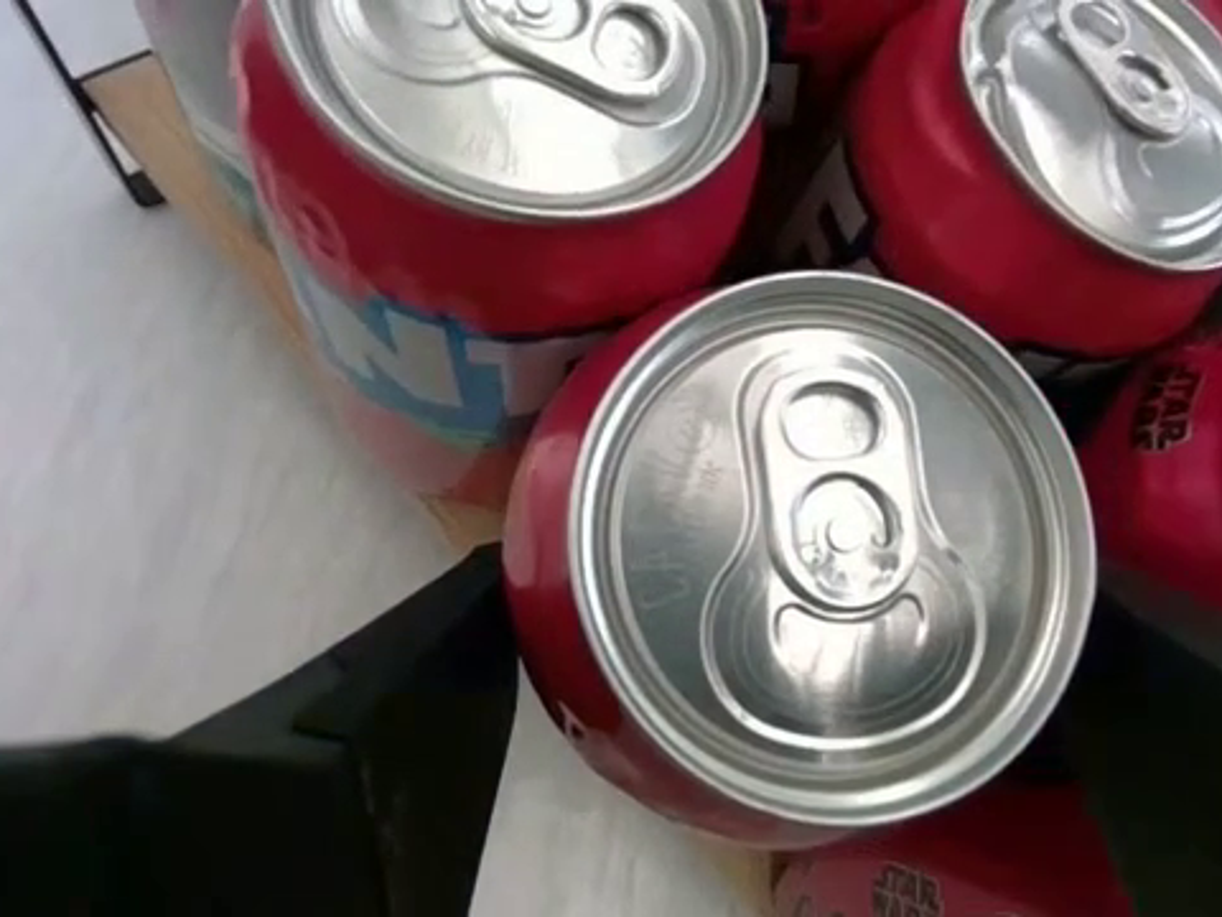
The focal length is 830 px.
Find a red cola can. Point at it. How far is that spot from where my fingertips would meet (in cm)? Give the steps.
Where the fingertips would meet: pixel (773, 604), depth ≈ 10.9 cm
Red cola can: pixel (798, 556), depth ≈ 8.3 cm
Ahead = object depth - fingertip depth = 8.3 - 10.9 = -2.6 cm
Right of the fingertips ≈ 0.0 cm
Down from the fingertips ≈ -0.9 cm
Total distance = √(ahead² + right² + down²) = √((-2.6)² + 0.0² + (-0.9)²) = 2.8 cm
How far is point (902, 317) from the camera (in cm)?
9.1
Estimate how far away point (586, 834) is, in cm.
22.7
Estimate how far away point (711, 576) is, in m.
0.081
